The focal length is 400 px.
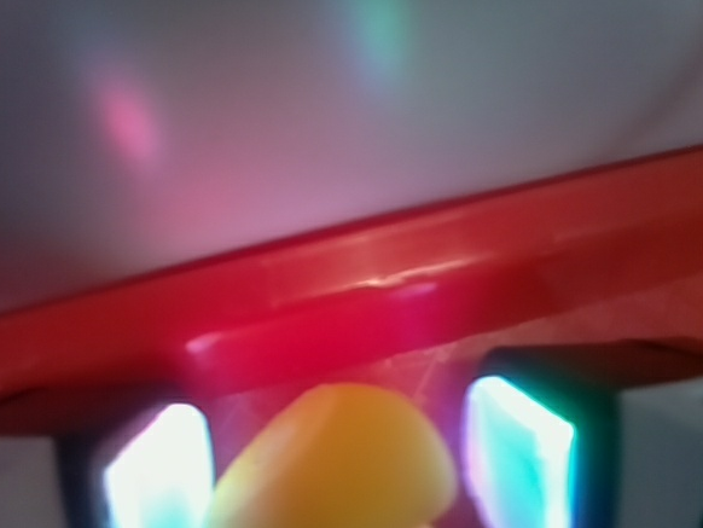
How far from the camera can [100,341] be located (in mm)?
70

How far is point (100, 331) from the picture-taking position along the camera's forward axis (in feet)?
0.231

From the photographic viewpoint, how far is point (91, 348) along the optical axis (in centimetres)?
6.9

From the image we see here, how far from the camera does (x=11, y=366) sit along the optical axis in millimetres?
68
